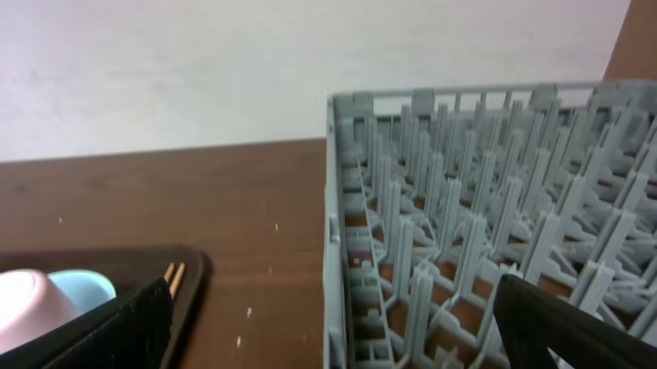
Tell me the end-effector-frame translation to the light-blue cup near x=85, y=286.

It's 19.9 centimetres to the left, 12.0 centimetres down and 13.9 centimetres forward.

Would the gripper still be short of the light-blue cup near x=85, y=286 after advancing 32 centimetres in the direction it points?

no

